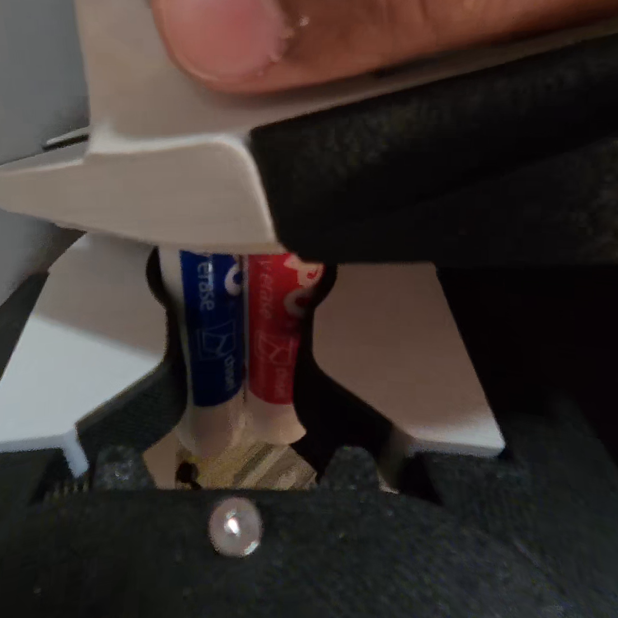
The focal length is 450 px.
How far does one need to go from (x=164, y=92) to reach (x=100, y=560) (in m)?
0.051

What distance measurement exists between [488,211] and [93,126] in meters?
0.046

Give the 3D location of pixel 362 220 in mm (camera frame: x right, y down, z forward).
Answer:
(5, -10, 46)

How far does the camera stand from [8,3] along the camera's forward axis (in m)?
0.094

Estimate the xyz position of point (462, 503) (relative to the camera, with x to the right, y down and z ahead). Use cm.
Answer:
(1.8, 2.2, 6.5)

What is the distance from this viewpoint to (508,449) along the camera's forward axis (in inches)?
2.81

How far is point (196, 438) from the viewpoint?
0.108 m

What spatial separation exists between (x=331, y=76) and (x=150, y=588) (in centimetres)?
5.4

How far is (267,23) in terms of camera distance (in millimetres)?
35

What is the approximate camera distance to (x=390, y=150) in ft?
0.140

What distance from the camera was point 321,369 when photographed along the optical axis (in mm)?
76

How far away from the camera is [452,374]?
0.080 m

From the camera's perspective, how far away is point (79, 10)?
43 millimetres

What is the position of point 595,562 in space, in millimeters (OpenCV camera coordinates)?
(31, 27, 63)

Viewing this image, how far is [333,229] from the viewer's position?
0.048 meters
